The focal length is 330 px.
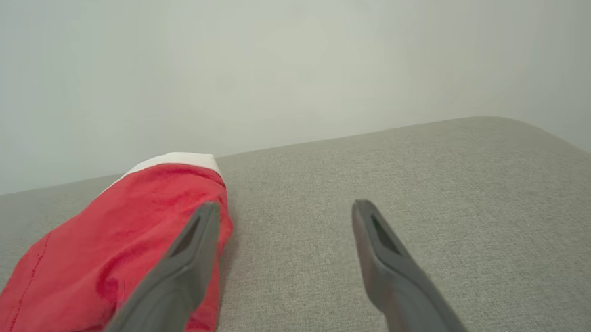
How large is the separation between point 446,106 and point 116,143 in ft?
2.122

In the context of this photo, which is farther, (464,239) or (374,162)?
(374,162)

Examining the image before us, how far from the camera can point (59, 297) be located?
0.209 metres

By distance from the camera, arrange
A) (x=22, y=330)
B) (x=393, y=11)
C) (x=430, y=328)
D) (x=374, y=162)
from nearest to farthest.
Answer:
(x=430, y=328), (x=22, y=330), (x=374, y=162), (x=393, y=11)

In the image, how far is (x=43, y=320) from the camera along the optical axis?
199mm

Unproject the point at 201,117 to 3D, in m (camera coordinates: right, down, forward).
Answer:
(-0.180, -0.091, 0.645)

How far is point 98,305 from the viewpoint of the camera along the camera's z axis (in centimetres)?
19.5

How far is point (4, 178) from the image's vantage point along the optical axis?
2.251ft

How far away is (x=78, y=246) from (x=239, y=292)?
0.435 feet

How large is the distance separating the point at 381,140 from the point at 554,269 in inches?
10.60

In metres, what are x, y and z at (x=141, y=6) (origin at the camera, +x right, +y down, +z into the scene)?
(-0.256, -0.264, 0.572)

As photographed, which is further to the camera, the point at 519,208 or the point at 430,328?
the point at 519,208

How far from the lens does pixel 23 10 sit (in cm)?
57.1

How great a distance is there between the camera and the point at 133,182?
281mm

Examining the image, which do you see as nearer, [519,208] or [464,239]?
[464,239]

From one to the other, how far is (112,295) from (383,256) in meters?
0.193

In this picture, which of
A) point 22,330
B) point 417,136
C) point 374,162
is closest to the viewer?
point 22,330

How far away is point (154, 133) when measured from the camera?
65.5 cm

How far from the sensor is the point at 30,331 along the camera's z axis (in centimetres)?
19.5

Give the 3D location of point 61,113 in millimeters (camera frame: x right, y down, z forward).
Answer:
(-447, -100, 637)

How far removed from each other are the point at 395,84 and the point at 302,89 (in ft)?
0.565

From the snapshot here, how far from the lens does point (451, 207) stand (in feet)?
0.949

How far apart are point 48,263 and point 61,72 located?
19.51 inches
